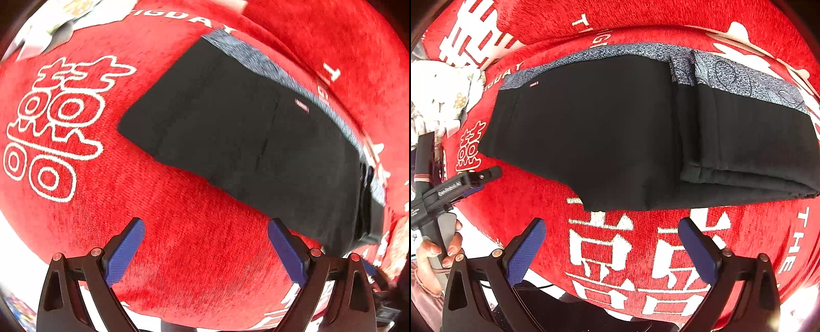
How far off is pixel (x=609, y=272) from whoever took this picture (m)?
Answer:
Roughly 0.168 m.
How far off is the pants at (x=615, y=127) from whoever took this picture (m)?
Answer:
Roughly 0.167 m.
How far off is the small label at (x=534, y=84) from whoever took this picture (m)?
Answer:
Roughly 0.219 m.
How far off is pixel (x=496, y=212) from whoever took this picture (m)?
Answer:
Roughly 0.253 m.
How far off is pixel (x=681, y=210) from whoever took this picture (m)?
Answer:
Roughly 0.146 m.
